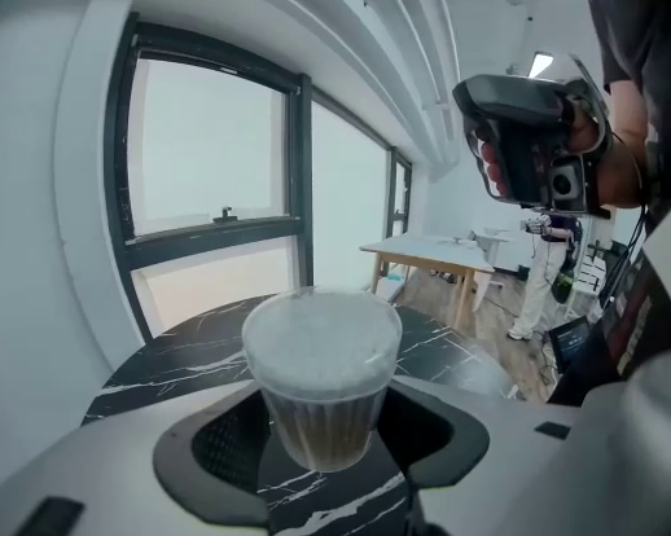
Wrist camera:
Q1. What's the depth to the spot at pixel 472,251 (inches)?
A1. Somewhere near 49.2 in.

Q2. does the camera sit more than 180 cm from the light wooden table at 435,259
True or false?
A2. false

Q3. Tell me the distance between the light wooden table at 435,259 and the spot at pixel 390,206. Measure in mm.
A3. 1557 mm

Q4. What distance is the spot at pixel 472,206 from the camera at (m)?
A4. About 3.124 m.

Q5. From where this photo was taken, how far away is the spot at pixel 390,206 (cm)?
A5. Roughly 239.3 cm.

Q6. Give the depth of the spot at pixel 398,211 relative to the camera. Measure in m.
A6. Close to 2.825 m.

